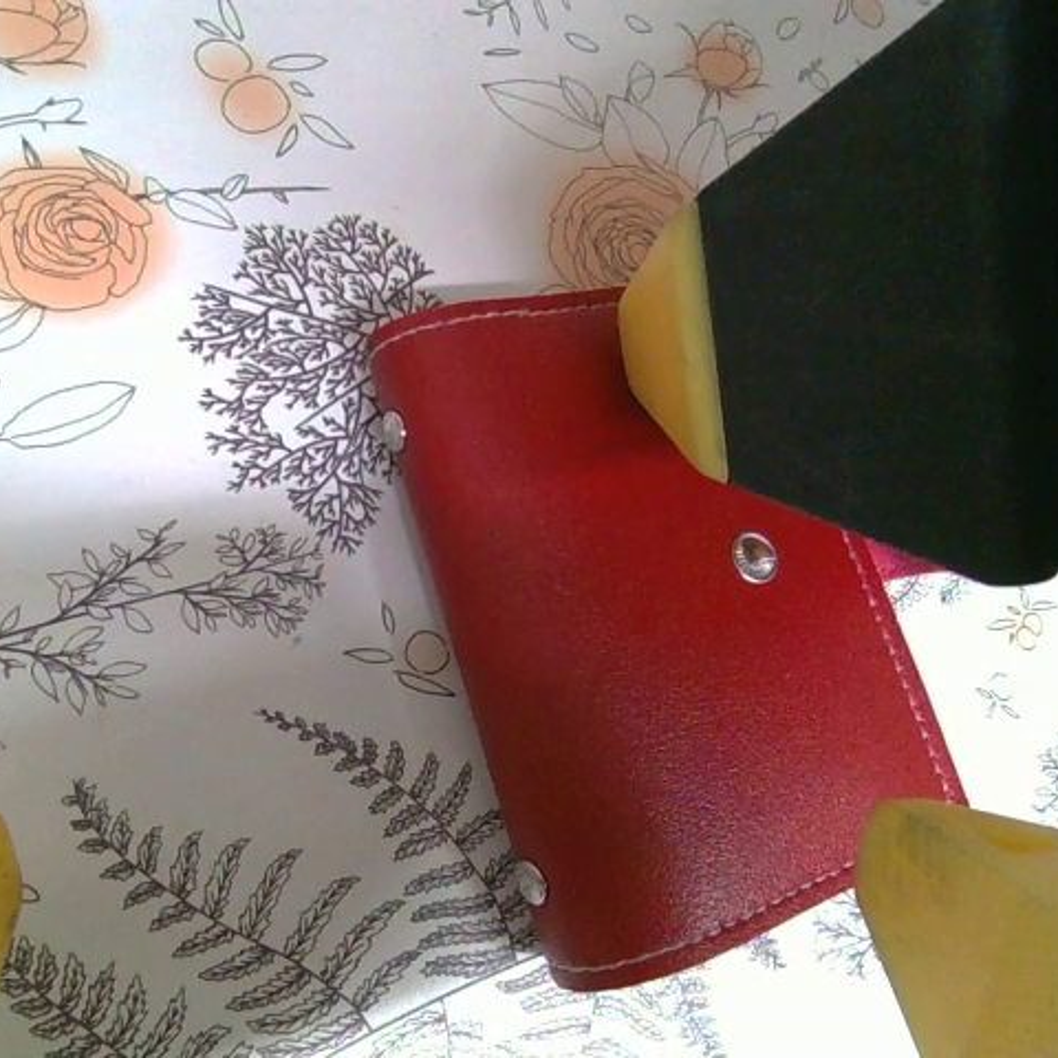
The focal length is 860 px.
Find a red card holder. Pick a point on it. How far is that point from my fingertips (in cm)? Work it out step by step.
Where the fingertips would meet: pixel (440, 844), depth ≈ 9.4 cm
Red card holder: pixel (657, 706), depth ≈ 13.0 cm
Forward = object depth − fingertip depth = 13.0 − 9.4 = 3.6 cm
Right of the fingertips ≈ 3.4 cm
Down from the fingertips ≈ -0.8 cm
Total distance = √(forward² + right² + down²) = √(3.6² + 3.4² + (-0.8)²) = 5.0 cm
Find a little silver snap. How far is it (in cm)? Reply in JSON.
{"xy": [752, 554], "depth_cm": 14.1}
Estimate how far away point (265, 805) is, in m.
0.130
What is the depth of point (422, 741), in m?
0.138
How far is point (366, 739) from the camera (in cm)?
13.6
